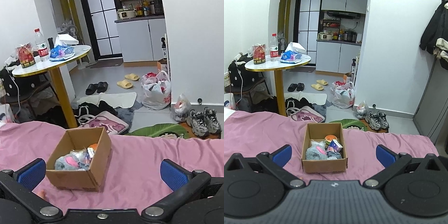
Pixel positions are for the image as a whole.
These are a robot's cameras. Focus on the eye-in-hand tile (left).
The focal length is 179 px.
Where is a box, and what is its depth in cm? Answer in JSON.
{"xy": [79, 178], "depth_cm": 43.6}
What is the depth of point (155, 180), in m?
0.46
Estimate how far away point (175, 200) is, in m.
0.06
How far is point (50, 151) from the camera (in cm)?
66.3
